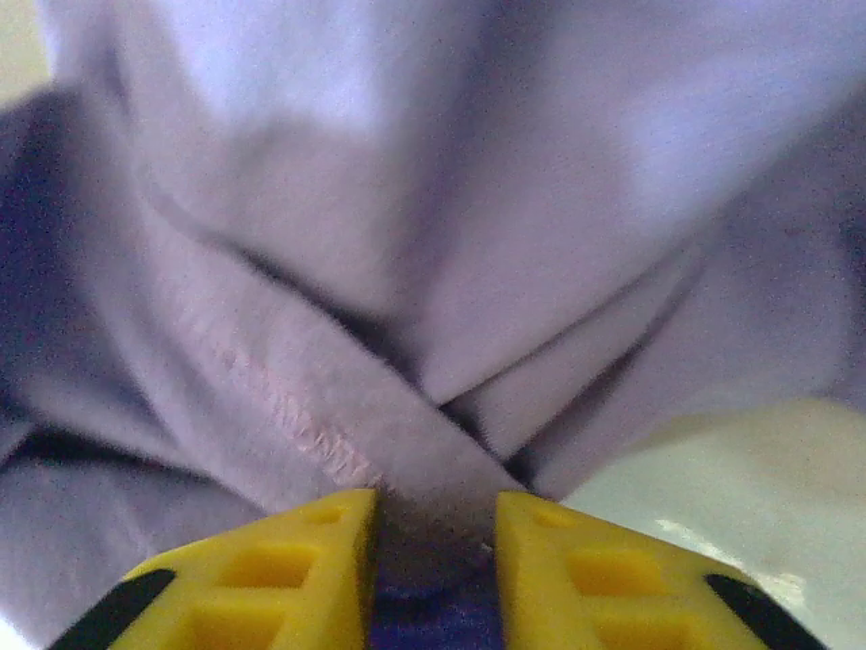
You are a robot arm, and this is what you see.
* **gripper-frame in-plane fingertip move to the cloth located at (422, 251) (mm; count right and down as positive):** (-3, -41)
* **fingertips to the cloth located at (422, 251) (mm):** 47
